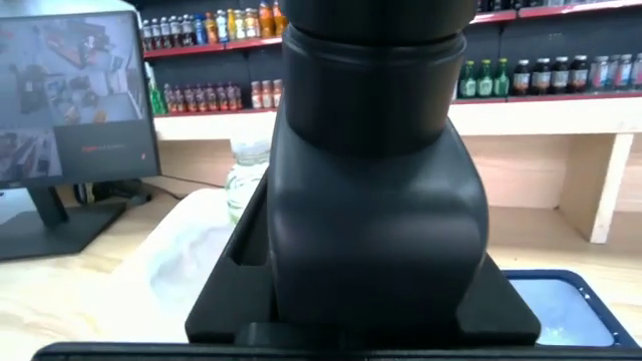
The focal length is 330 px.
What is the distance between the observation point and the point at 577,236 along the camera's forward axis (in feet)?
1.58

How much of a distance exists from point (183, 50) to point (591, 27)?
2333mm

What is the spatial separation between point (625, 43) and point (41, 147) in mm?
2523

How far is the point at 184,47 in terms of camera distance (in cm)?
203.1

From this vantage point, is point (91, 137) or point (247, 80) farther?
point (247, 80)

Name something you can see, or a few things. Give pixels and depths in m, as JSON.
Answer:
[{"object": "scanner", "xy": [563, 308], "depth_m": 0.363}]

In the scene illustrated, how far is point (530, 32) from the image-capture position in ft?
6.03

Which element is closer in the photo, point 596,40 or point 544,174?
point 544,174

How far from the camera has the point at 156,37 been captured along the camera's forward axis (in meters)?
2.02

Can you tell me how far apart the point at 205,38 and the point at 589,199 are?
6.881 ft

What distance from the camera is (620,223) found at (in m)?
0.49

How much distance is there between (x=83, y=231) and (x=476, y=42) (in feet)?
6.93

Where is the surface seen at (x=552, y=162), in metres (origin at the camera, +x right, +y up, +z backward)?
(0.367, 0.029, -0.512)

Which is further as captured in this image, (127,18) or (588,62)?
(588,62)

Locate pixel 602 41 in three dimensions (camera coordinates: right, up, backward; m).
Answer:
(1.542, 0.762, -1.772)

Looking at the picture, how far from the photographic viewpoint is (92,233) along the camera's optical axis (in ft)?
2.00

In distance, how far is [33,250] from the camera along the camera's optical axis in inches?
22.70

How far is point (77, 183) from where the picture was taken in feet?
1.79
